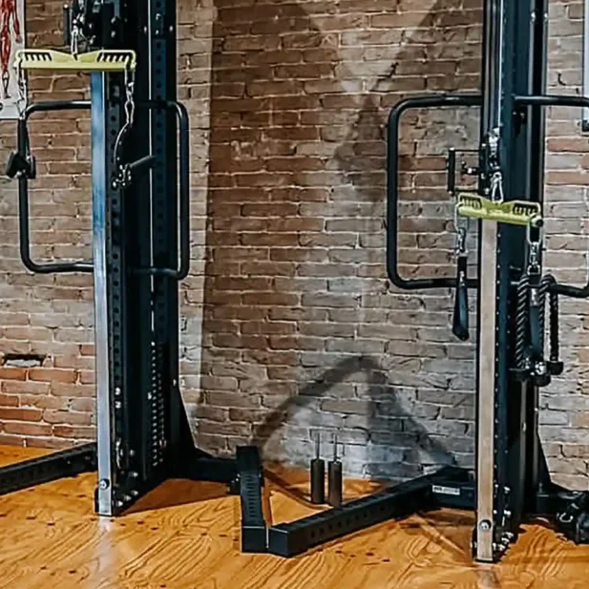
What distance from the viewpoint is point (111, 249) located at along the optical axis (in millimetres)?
4676

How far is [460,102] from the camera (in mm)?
4232

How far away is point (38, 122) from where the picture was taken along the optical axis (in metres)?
5.58

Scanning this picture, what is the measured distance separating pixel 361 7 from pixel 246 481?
76.7 inches

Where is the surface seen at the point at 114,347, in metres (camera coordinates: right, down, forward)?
(-0.68, 0.20, 4.73)

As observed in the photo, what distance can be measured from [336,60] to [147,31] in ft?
2.59

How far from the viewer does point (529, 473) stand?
4608 mm

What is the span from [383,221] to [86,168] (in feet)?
4.52

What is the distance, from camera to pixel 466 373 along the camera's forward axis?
16.6 feet

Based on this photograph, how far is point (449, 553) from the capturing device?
169 inches

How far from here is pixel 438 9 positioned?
4905mm

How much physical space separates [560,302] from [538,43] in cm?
105

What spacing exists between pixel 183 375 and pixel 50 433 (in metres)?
0.74

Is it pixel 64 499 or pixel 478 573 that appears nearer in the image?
pixel 478 573

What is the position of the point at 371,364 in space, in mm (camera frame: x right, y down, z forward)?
(321, 288, 5182)

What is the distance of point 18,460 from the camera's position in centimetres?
558

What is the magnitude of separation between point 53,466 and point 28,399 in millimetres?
679

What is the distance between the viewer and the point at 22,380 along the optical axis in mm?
5777

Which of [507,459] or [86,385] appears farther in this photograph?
[86,385]

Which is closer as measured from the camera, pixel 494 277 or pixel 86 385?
pixel 494 277

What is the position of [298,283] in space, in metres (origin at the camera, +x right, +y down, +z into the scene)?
(0.02, -0.05, 5.26)
